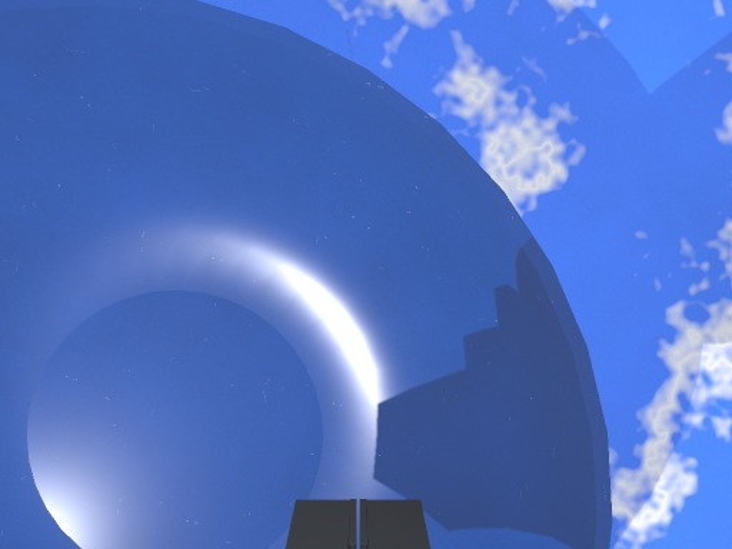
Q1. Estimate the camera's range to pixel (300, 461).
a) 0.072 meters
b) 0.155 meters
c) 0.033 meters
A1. b

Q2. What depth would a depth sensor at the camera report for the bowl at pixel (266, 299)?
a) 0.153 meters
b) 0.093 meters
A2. a

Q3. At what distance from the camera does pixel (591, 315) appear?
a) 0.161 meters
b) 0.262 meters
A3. a

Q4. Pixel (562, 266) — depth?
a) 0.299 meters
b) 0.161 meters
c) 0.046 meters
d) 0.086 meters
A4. b

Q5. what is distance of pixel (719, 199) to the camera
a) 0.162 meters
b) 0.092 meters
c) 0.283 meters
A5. a

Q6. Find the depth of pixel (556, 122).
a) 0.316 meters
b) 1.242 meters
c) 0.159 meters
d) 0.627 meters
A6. c

